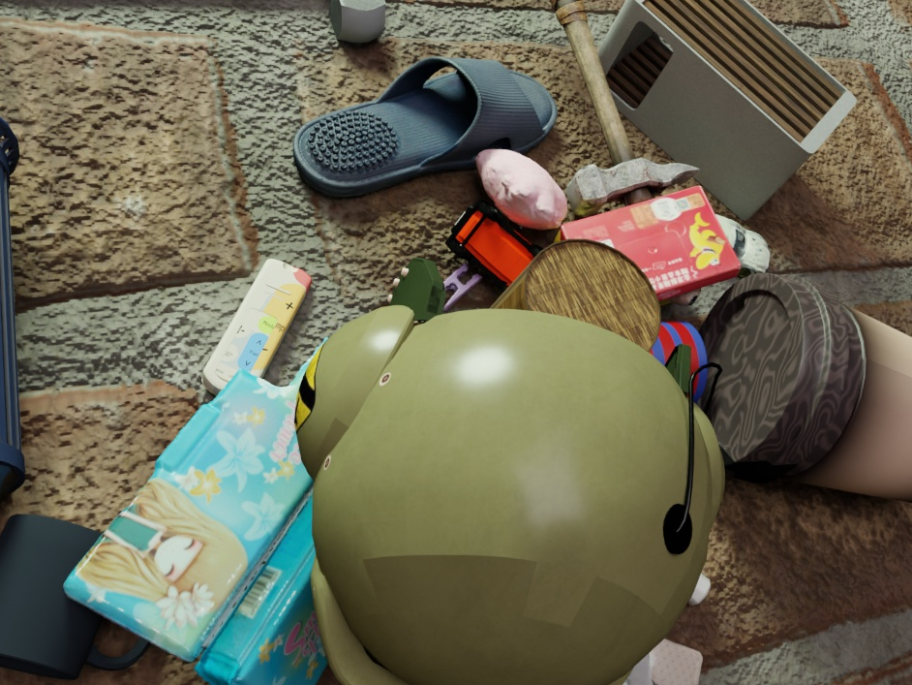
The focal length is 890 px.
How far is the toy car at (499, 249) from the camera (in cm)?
75.9
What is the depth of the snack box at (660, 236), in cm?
76.2
